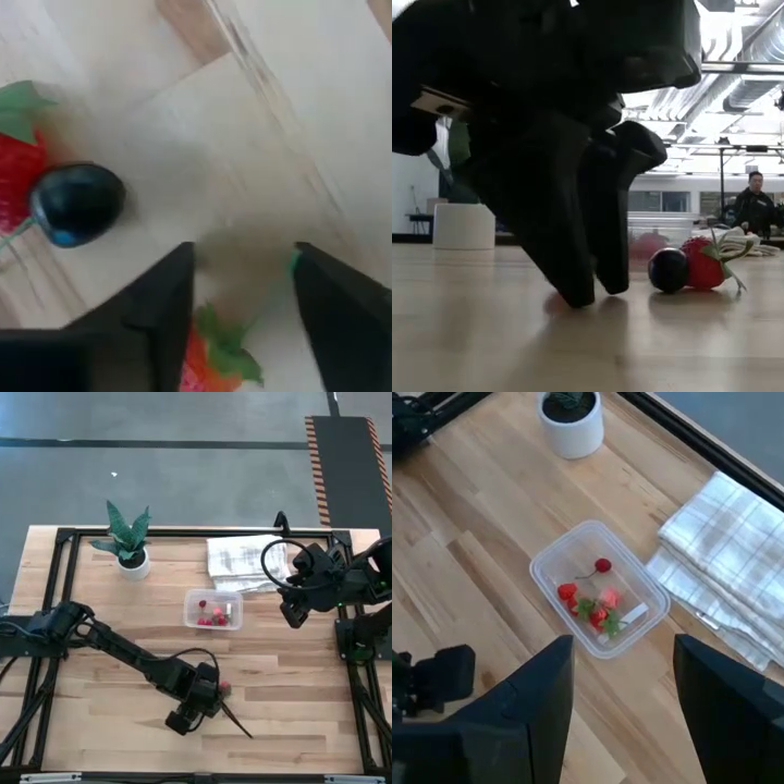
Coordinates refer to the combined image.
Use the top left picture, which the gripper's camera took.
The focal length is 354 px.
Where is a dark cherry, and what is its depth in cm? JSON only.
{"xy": [79, 204], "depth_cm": 9.1}
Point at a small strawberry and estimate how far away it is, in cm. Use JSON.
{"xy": [214, 362], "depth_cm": 10.7}
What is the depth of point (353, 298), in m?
0.069
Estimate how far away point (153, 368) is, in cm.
6.0
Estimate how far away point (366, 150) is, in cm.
11.1
